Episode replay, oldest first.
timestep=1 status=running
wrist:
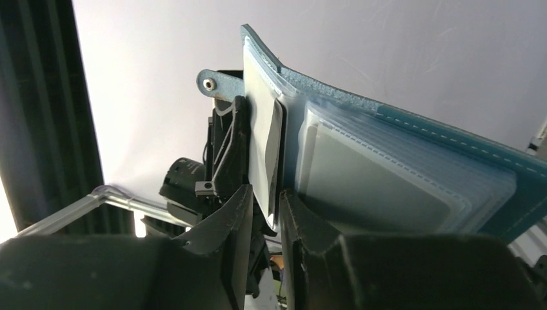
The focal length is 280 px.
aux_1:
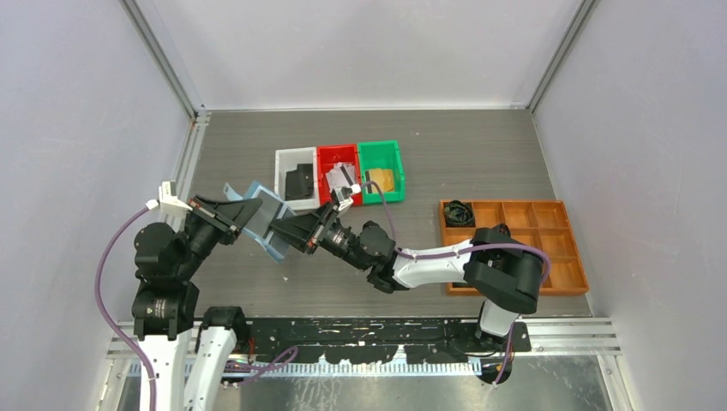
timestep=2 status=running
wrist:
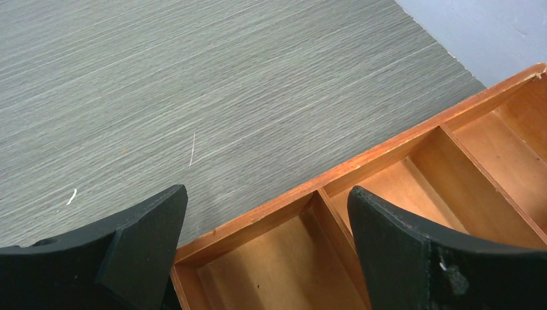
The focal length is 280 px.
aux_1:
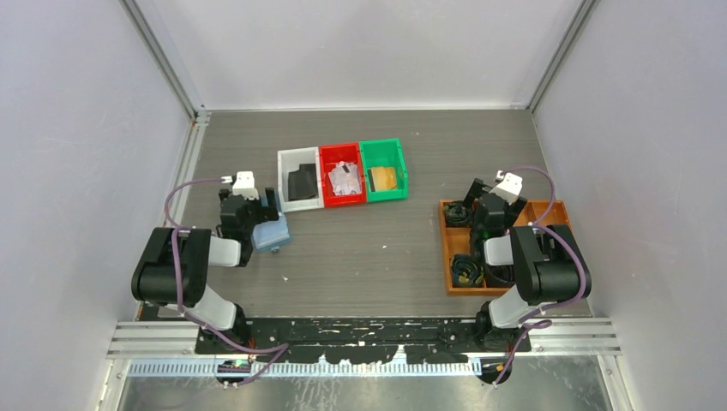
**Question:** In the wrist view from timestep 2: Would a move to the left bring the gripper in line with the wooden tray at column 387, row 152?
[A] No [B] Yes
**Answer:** A

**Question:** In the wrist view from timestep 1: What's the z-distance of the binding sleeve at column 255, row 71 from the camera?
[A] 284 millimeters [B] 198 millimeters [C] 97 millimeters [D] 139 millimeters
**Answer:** D

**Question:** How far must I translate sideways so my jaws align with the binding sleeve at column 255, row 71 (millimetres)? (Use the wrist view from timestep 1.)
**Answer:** left 4 millimeters

